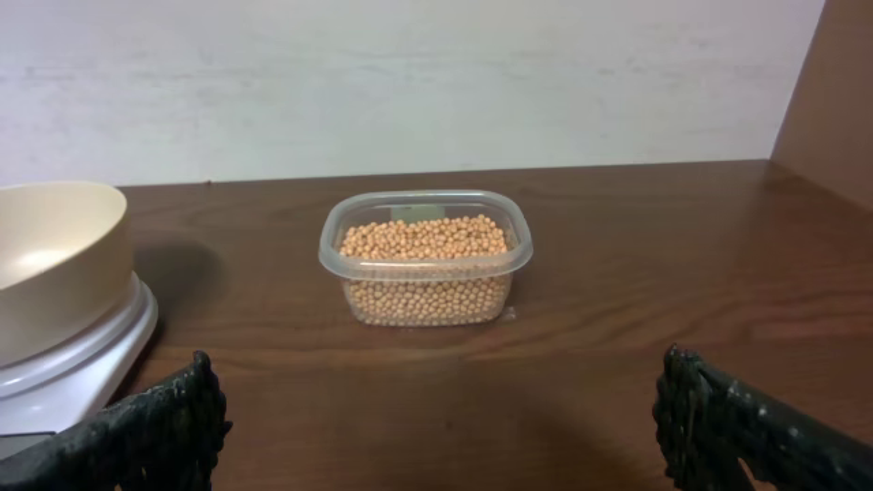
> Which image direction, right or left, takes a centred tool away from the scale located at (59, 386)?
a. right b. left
a
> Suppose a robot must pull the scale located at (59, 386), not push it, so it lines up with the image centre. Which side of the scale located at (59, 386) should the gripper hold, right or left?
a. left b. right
b
